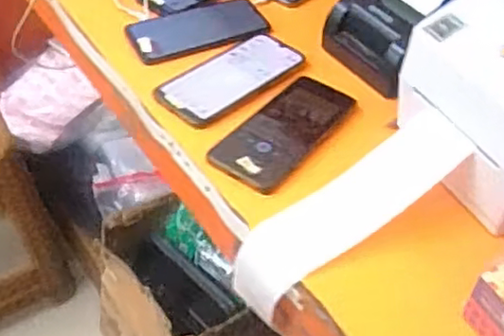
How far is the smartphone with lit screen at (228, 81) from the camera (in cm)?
72.6
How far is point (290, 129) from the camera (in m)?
0.665
